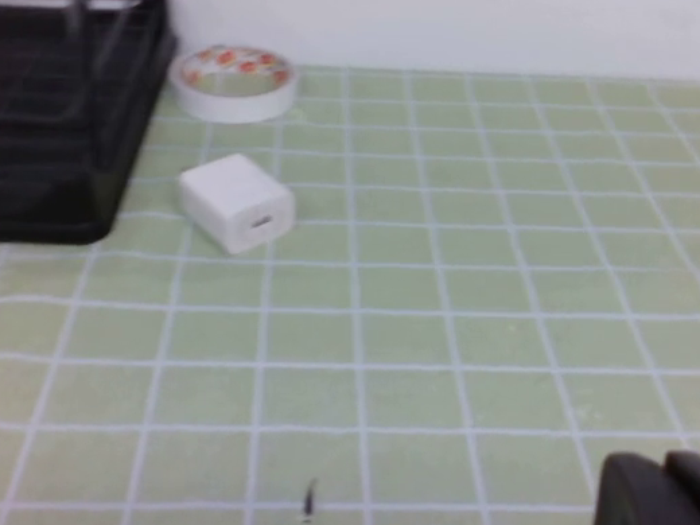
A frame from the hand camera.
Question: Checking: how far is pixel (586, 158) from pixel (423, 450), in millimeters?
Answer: Around 296 mm.

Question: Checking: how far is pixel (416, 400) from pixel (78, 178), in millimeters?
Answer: Around 218 mm.

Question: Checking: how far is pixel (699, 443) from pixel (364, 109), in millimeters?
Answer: Around 339 mm.

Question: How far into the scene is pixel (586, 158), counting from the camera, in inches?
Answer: Around 22.6 in.

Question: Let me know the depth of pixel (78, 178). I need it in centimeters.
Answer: Around 44.3 cm.

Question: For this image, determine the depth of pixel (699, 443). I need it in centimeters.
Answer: Around 37.5 cm.

